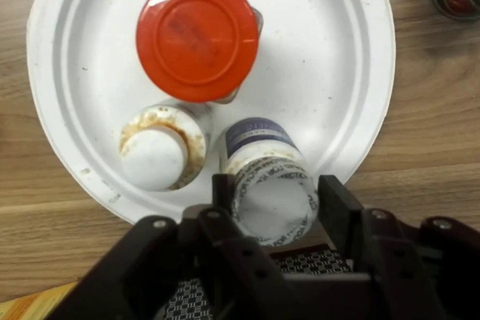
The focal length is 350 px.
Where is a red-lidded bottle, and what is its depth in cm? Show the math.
Position in the image: (197, 40)
Edges: (141, 10), (252, 65)
Size in the image = √((252 − 141)² + (65 − 10)²) = 124 px
Physical size ≈ 4.2 cm
Depth = focal length × physical size / size in the image = 350 × 4.2 / 124 = 11.9 cm
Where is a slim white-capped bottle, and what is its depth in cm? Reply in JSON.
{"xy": [163, 148], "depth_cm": 14.3}
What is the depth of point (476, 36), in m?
0.216
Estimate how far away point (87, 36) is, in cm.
22.4
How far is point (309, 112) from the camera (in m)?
0.230
